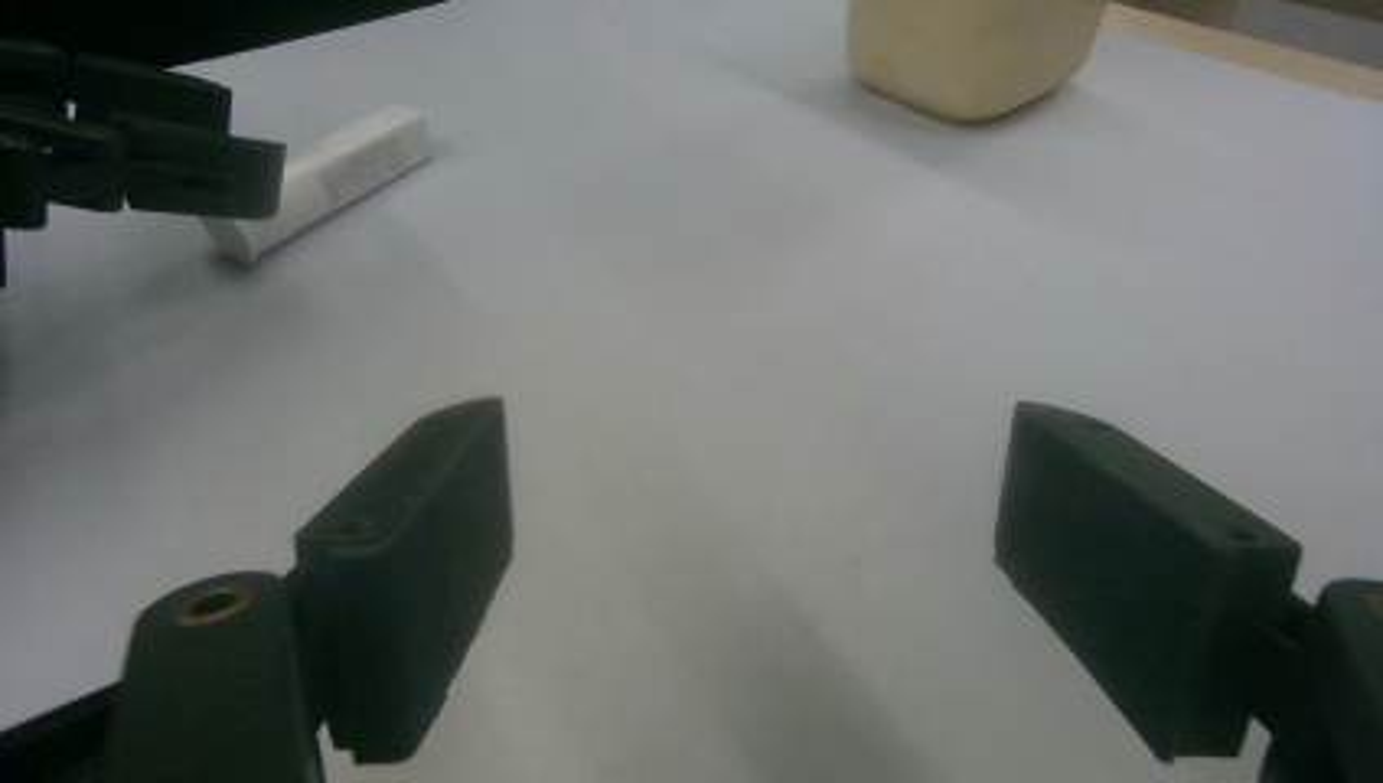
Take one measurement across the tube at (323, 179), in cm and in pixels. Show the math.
Actual size ~ 9.3 cm
Edge pixels: (216, 243), (427, 119)
Apparent size = sqrt((427 - 216)**2 + (243 - 119)**2) = 245 px
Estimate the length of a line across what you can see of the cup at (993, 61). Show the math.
Actual size ~ 9.5 cm
Edge pixels: (849, 61), (1084, 61)
Apparent size = 1084 - 849 = 235 px
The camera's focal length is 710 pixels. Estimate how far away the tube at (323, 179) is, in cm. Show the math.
Distance from the camera = focal length * actual size / apparent size = 710 * 9.3 / 245 = 27.0 cm
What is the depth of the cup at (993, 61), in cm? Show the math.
Distance from the camera = focal length * actual size / apparent size = 710 * 9.5 / 235 = 28.7 cm
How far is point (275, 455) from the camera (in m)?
0.188
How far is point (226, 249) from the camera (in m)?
0.250
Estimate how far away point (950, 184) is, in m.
0.261
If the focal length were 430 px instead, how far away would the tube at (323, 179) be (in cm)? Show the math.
Distance from the camera = focal length * actual size / apparent size = 430 * 9.3 / 245 = 16.3 cm
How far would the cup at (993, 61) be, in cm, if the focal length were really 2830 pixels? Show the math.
Distance from the camera = focal length * actual size / apparent size = 2830 * 9.5 / 235 = 114.4 cm
